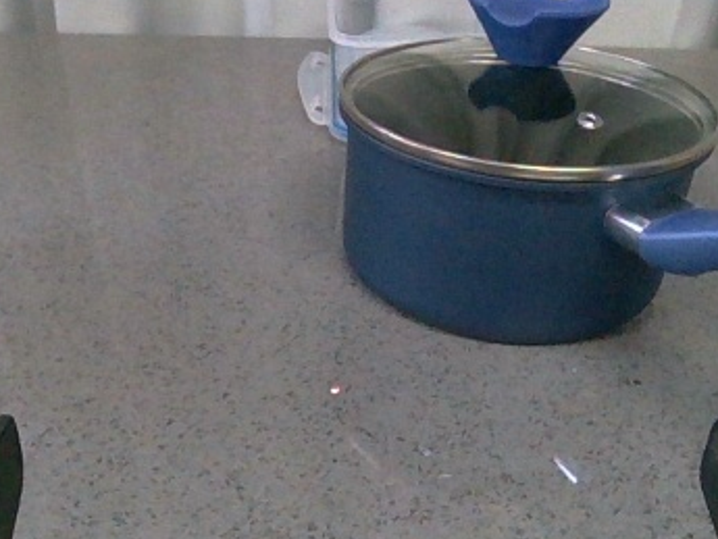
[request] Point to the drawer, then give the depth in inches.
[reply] I'd need a view that shows the drawer, and this one doesn't.
